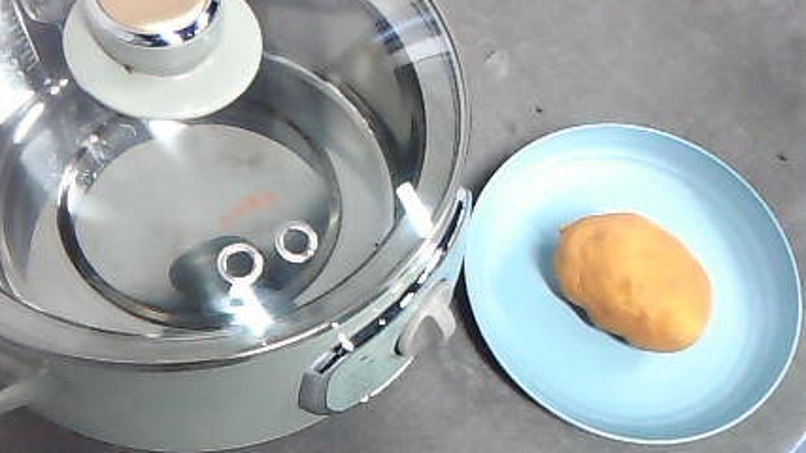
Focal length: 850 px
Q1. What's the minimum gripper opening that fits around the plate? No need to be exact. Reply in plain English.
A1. roughly 0.20 meters

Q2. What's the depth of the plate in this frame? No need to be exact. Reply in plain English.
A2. Around 0.50 meters.

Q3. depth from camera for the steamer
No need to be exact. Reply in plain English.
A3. Approximately 0.34 meters.

